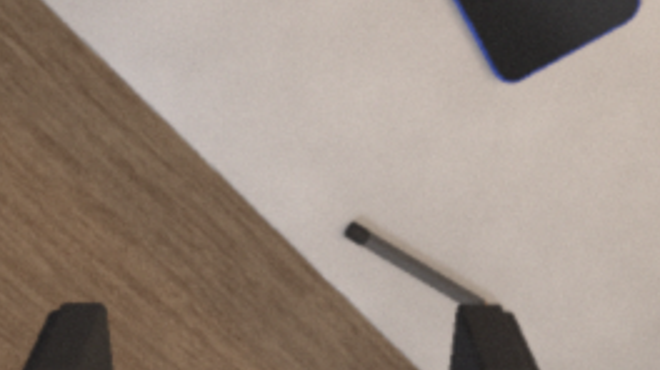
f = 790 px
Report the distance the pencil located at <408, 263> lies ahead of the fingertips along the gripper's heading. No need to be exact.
24 centimetres
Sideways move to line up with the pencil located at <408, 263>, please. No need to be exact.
7 centimetres to the right
